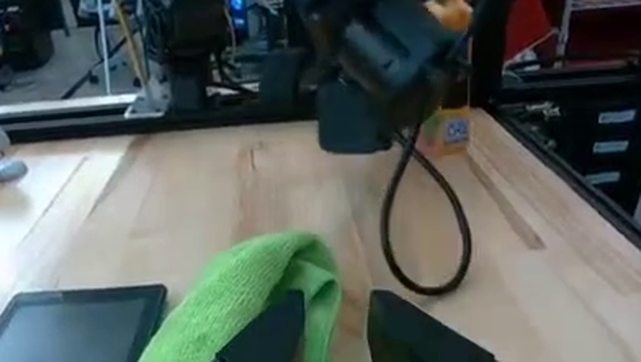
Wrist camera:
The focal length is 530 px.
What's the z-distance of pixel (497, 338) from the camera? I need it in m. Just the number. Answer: 0.33
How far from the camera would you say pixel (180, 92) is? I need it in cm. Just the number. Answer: 70
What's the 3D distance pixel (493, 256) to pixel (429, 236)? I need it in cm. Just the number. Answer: 6
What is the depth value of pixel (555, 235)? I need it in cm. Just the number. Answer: 44
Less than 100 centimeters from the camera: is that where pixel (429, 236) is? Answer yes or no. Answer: yes
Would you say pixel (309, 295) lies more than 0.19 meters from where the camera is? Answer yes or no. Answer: yes
